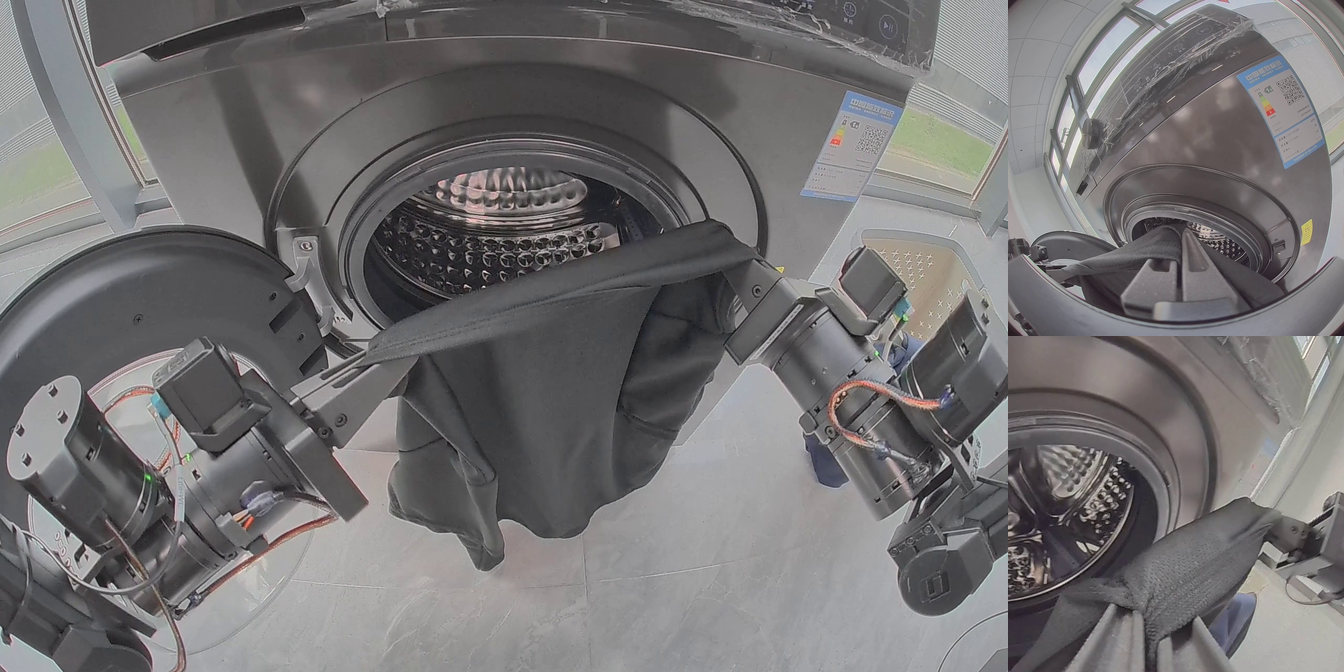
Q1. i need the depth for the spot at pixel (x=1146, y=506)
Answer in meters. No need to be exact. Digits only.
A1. 0.3

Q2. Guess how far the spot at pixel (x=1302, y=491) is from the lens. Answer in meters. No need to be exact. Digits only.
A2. 2.2

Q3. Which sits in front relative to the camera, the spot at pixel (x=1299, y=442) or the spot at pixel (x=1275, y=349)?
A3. spot at pixel (x=1275, y=349)

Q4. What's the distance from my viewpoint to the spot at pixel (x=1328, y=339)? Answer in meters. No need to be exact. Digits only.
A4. 1.8

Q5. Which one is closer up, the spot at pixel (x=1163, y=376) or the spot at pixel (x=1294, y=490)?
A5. spot at pixel (x=1163, y=376)

